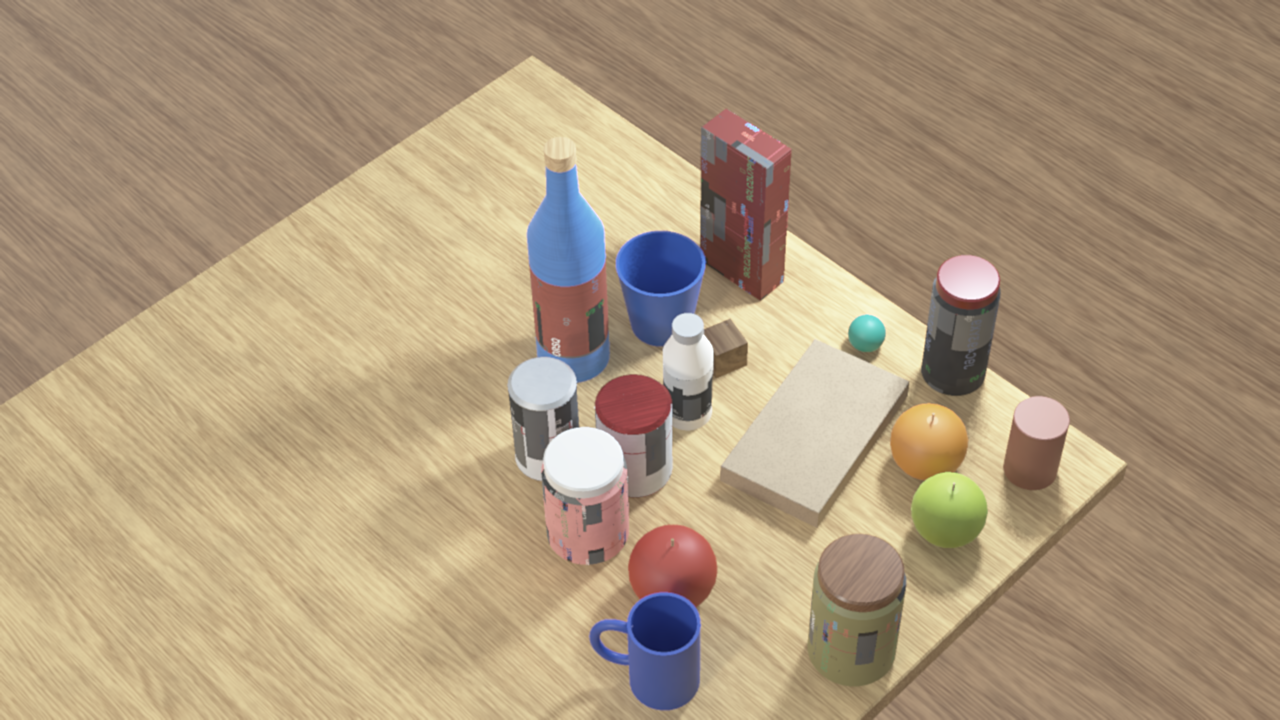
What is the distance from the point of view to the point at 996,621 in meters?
2.850

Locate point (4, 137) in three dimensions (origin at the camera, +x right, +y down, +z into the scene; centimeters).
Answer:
(-113.1, -39.6, 352.8)

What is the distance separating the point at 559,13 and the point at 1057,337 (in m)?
1.154

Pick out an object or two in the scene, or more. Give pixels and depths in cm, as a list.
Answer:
- cup (659,274): 209.5 cm
- cylinder (1036,443): 189.8 cm

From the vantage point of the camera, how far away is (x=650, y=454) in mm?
1906

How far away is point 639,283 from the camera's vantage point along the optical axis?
209.2 centimetres

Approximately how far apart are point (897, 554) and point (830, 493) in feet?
0.630

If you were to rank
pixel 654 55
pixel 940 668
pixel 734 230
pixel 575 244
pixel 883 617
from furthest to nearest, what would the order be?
1. pixel 654 55
2. pixel 940 668
3. pixel 734 230
4. pixel 575 244
5. pixel 883 617

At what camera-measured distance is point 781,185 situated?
6.598 ft

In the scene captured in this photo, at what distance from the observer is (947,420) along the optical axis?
6.324 feet

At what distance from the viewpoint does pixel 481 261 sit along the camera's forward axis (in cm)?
216.5

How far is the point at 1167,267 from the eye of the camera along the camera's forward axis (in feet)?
10.764

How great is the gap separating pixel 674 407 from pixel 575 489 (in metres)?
0.210

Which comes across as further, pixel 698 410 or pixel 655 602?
pixel 698 410

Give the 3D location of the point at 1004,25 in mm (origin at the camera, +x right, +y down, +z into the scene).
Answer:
(676, -620, 3673)

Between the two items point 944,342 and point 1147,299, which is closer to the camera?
point 944,342

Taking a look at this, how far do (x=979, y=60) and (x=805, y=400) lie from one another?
1774 mm

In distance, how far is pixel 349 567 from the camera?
6.274ft
